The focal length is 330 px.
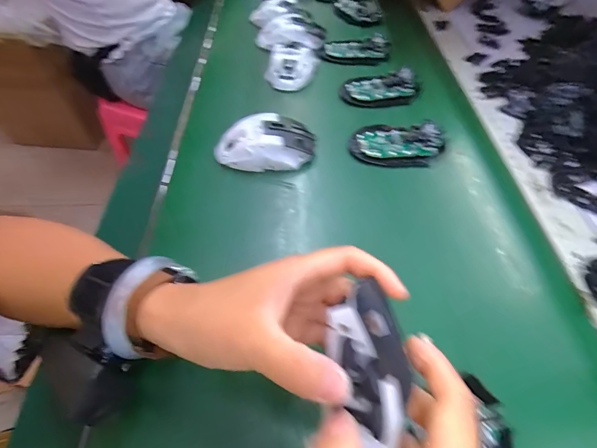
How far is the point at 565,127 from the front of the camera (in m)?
0.408

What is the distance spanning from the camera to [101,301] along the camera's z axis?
0.204 m

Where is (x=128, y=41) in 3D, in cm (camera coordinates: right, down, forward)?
(-39.7, -42.6, 76.9)

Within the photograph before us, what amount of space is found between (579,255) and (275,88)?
0.407 m

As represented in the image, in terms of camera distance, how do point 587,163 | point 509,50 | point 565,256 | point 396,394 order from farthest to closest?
point 509,50 → point 587,163 → point 565,256 → point 396,394

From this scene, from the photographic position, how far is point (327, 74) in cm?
49.0

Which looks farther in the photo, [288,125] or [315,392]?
[288,125]

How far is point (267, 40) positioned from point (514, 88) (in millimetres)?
383

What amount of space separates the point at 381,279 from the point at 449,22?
63.2 cm

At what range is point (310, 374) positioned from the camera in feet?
0.500

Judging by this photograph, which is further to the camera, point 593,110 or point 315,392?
point 593,110

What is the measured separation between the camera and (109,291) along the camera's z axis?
8.08 inches

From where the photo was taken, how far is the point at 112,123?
96.1 centimetres

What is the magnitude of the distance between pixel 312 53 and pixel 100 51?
606 mm

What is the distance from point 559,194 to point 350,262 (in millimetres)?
314

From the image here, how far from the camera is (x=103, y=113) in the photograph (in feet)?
3.132

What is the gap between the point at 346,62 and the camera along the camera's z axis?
50.9 cm

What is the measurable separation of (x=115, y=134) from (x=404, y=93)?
0.880 metres

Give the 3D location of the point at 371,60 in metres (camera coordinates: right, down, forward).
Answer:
(0.114, -0.257, 0.518)

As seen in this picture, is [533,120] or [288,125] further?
[533,120]

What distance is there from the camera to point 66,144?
155.6cm

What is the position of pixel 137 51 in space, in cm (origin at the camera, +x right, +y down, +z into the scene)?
(-37.6, -40.1, 76.6)

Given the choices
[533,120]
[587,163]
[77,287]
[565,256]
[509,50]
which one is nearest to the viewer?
[77,287]
